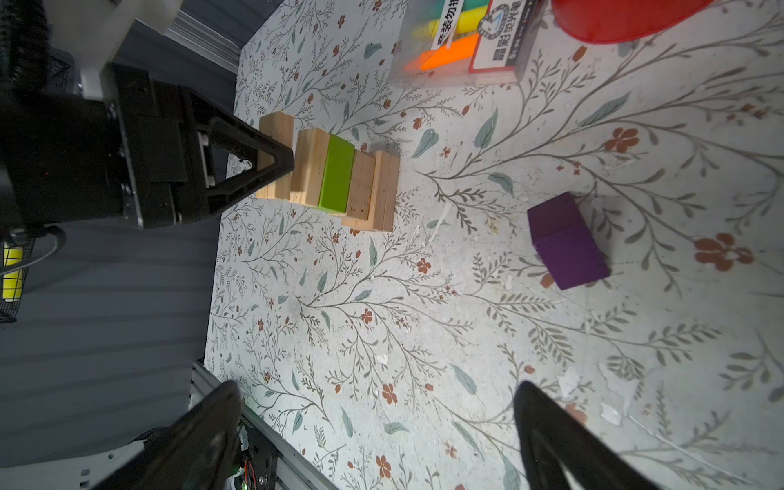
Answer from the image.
<question>If a detector's box for the lime green block @ (x=337, y=174) landed squarely on the dark purple block @ (x=566, y=241), is the box displaced to the right or left of where it belongs?</question>
<answer>Right.</answer>
<question>With view-space z negative in front of the camera, would the lime green block @ (x=337, y=174) or the dark purple block @ (x=566, y=241) have a z of greater magnitude? Answer the dark purple block @ (x=566, y=241) or the lime green block @ (x=337, y=174).</question>
<answer>The lime green block.</answer>
<question>Would turning the camera left swing it toward or away from the dark purple block @ (x=566, y=241)?</question>
<answer>Away from.</answer>
